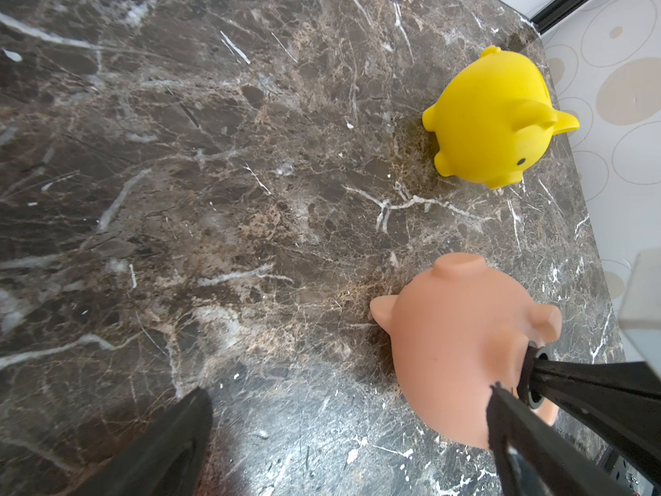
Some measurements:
### Answer false or true: in the wrist camera view, the gripper is to the left of the yellow plastic piggy bank seen at (x=493, y=118).
True

### Sorting the image centre and the yellow plastic piggy bank seen at (x=493, y=118) by x descending, which comes first, the object or the centre?
The object

